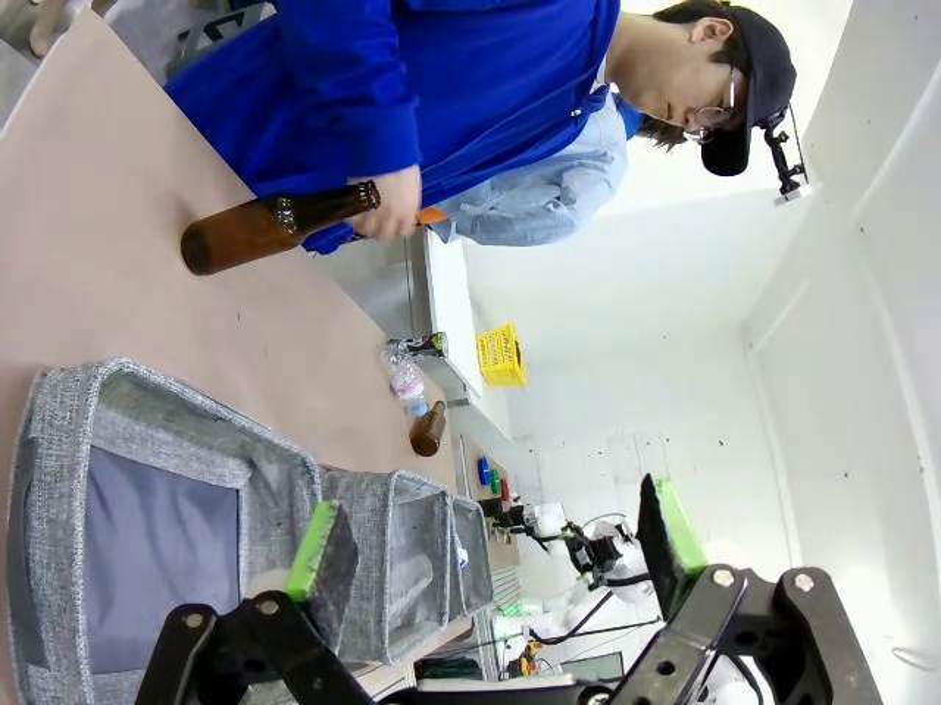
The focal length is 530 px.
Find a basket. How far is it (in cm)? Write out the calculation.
Pixel: (497, 345)
Edges: (493, 330), (507, 386)
Apparent size = √((507 − 493)² + (386 − 330)²) = 58 px
Real size ≈ 27.4 cm
Distance from the camera = focal length × real size / apparent size = 530 × 27.4 / 58 = 250.4 cm
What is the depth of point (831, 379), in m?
2.399
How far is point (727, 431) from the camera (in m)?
3.508
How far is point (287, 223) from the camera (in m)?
0.428
